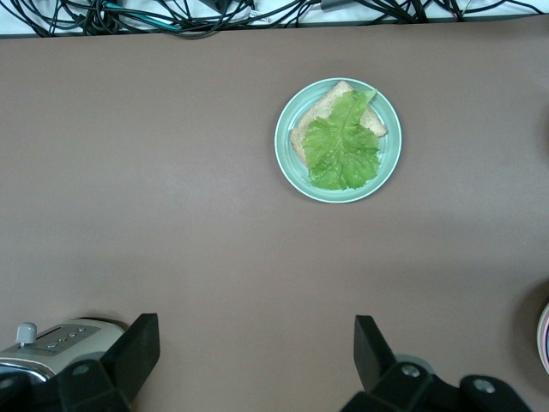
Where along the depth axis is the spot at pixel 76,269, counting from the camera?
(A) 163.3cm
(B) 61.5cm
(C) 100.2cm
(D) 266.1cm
B
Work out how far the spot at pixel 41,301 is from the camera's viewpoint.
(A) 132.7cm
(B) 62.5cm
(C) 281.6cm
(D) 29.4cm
B
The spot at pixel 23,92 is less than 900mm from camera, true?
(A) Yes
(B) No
A
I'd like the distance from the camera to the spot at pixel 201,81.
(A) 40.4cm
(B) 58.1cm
B
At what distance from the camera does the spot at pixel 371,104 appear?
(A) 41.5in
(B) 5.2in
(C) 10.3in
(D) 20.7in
D
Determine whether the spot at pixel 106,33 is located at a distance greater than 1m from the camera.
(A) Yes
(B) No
B
